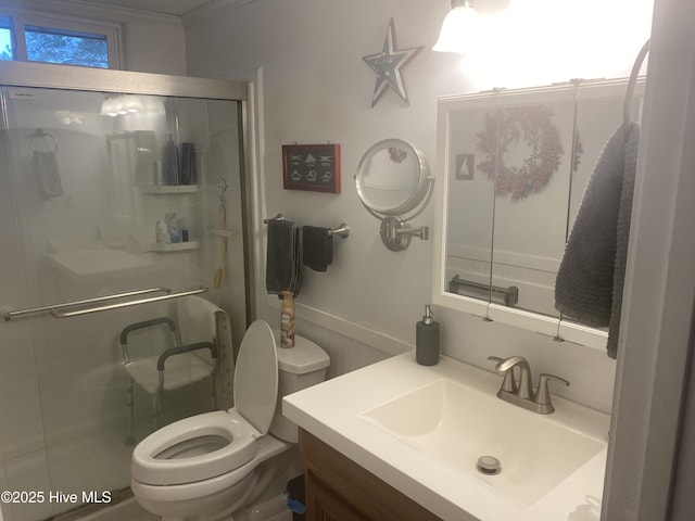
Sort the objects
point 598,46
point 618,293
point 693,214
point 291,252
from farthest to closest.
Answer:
1. point 291,252
2. point 598,46
3. point 618,293
4. point 693,214

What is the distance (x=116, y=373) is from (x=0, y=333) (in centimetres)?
52

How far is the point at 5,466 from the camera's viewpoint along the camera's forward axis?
224 centimetres

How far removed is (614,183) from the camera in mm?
609

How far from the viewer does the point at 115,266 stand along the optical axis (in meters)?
2.38

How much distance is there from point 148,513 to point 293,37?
2161mm

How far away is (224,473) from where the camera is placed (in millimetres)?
1905

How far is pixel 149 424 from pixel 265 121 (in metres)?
1.57

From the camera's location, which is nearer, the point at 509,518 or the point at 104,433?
the point at 509,518

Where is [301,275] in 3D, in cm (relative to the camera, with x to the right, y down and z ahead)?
(-19, 6, 225)

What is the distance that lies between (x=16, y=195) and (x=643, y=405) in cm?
231

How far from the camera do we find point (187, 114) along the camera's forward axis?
7.91 ft

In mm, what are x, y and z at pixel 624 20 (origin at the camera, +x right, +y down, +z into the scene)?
(608, -527, 1166)

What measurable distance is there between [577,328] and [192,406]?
205 centimetres

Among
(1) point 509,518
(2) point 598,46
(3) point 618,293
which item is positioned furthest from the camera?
(2) point 598,46

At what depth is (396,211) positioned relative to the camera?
1714mm

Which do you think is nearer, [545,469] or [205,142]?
[545,469]

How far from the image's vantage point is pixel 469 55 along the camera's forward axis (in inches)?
58.6

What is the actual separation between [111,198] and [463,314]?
1596 millimetres

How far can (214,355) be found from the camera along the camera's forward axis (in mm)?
2664

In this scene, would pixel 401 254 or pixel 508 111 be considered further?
pixel 401 254

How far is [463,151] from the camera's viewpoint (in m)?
1.49

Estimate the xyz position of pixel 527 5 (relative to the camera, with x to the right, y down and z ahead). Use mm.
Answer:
(441, -625, 1307)
